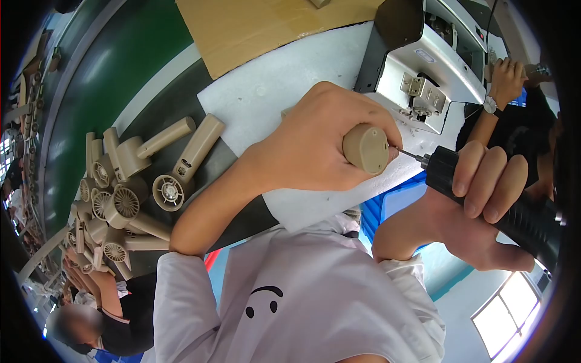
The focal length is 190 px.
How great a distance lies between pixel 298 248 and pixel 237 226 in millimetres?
120

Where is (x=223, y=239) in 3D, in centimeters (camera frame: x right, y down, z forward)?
(-11.8, 12.0, 33.9)

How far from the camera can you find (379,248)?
294 millimetres

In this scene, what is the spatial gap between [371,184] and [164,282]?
0.346 metres

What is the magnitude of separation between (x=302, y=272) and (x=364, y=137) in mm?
224

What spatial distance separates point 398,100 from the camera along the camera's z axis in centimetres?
17.5

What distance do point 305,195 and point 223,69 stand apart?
23.0 cm

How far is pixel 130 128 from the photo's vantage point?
0.257 m

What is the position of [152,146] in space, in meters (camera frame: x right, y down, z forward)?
(-0.202, -0.047, 0.233)

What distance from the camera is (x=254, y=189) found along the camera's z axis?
0.531 ft

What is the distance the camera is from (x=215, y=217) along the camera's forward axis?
0.632ft

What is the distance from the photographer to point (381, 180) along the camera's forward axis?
28.3 cm

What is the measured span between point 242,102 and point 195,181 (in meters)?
0.151

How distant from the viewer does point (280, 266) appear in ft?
0.871

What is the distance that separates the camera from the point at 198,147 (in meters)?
0.239

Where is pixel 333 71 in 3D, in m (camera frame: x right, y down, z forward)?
(0.071, -0.150, 0.229)

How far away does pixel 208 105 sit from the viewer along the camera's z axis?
0.800 feet
